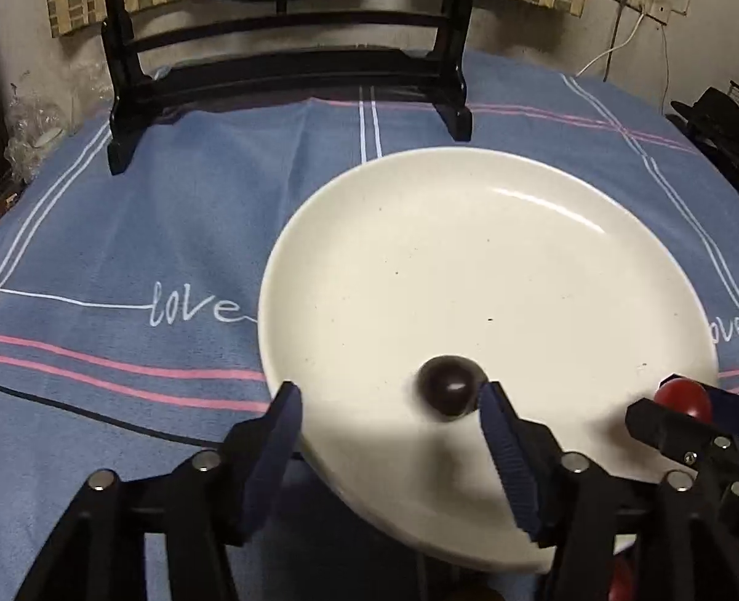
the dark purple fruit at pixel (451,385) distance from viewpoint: 0.150 m
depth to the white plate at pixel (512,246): 0.229 m
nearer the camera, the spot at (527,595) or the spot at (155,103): the spot at (527,595)
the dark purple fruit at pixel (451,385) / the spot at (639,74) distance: 1.295 m
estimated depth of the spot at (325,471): 0.121 m
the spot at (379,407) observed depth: 0.164 m
